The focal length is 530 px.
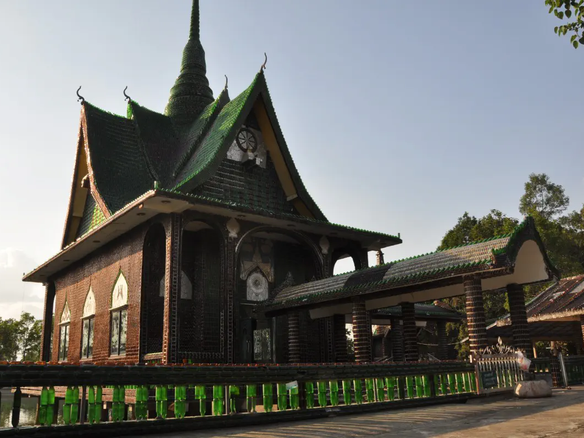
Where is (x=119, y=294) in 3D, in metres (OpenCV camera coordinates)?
(-5.51, 2.42, 16.93)

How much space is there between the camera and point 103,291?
18134 mm

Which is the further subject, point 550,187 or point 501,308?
point 550,187

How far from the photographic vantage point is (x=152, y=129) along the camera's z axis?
2078 centimetres

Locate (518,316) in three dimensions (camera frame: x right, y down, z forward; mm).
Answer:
(5722, 2459, 13525)

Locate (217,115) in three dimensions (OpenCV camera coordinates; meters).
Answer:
(-2.92, -4.03, 20.73)

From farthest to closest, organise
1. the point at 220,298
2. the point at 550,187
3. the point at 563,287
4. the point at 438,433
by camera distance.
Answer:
the point at 550,187, the point at 563,287, the point at 220,298, the point at 438,433

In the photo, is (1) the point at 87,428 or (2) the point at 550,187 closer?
(1) the point at 87,428

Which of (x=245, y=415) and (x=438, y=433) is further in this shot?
(x=245, y=415)

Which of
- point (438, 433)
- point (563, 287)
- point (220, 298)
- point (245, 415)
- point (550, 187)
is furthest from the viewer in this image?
point (550, 187)

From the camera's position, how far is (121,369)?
7.15 m

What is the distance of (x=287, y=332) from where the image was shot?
17.8 m

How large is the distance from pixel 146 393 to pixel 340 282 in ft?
27.2

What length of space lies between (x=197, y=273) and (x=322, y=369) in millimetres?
8280

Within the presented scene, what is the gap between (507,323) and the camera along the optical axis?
69.7ft

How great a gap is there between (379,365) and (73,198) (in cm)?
1602

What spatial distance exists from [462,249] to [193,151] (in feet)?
35.6

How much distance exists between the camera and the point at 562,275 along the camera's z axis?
40634mm

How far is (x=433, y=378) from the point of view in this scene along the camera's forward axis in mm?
11001

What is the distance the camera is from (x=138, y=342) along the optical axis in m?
15.1

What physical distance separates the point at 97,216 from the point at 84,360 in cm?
528

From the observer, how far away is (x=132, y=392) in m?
13.1

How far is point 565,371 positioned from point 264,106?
12.4 metres
